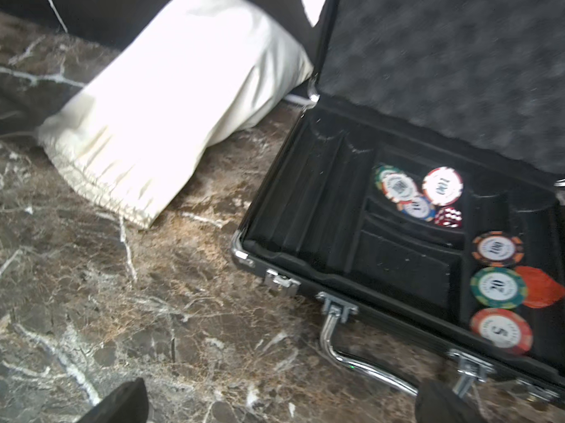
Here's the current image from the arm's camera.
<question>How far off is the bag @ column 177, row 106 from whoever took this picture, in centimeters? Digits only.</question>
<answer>28.3</answer>
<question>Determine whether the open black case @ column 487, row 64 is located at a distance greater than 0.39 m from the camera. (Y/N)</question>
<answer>N.</answer>
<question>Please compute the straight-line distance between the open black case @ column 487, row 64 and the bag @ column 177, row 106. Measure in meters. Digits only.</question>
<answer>0.301</answer>
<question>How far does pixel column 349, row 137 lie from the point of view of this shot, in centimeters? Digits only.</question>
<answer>33.5</answer>
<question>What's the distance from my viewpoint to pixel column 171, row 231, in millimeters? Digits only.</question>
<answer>268</answer>
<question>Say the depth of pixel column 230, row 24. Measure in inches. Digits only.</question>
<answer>12.3</answer>
